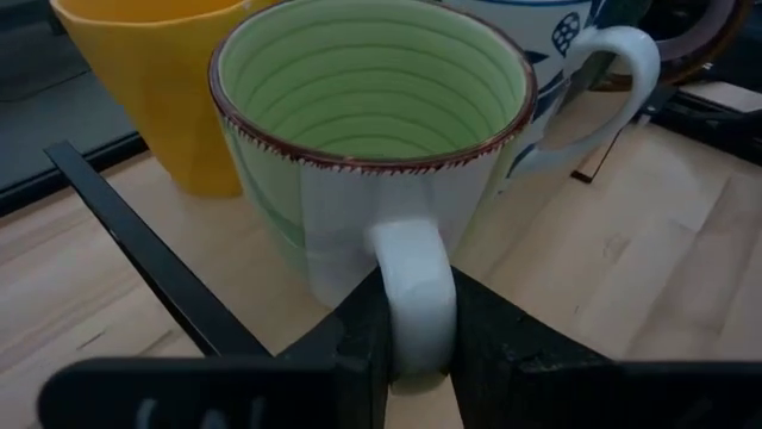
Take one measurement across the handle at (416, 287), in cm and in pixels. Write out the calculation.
Actual size ≈ 4.0 cm
Endpoints: (403, 220), (435, 382)
Apparent size = √((435 - 403)² + (382 - 220)²) = 165 px
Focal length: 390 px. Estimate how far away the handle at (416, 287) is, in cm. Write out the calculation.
Distance from the camera = focal length · actual size / apparent size = 390 · 4.0 / 165 = 9.5 cm
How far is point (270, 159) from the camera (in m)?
0.092
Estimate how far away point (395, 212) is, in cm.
9.8
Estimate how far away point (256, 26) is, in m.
0.118
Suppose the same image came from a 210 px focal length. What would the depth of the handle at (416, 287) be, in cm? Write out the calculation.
Distance from the camera = focal length · actual size / apparent size = 210 · 4.0 / 165 = 5.1 cm
